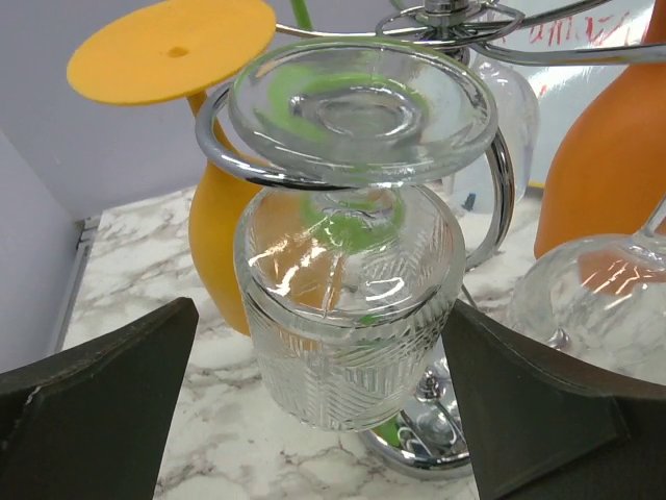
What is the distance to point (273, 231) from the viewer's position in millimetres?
115

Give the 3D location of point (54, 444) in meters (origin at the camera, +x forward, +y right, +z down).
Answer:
(0.074, -0.052, 0.035)

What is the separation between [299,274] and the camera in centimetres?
11.2

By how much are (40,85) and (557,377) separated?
0.712 m

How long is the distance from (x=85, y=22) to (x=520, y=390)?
0.662 meters

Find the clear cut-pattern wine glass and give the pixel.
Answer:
(349,313)

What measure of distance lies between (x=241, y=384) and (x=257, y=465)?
0.084 m

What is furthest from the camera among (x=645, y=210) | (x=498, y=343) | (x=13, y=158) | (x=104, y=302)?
(x=13, y=158)

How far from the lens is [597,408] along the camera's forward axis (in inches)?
2.39

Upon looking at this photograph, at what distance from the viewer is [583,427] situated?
64 mm

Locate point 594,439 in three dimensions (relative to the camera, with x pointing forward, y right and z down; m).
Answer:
(0.061, 0.039, 0.028)

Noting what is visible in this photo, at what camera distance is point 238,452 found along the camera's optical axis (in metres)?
0.370

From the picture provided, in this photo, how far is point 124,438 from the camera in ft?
0.323

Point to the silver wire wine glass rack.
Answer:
[213, 156]

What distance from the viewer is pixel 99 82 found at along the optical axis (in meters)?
0.134

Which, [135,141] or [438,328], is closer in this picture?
[438,328]

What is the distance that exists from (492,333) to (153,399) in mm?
95

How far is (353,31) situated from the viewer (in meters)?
0.614

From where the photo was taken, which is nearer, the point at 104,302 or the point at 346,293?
the point at 346,293
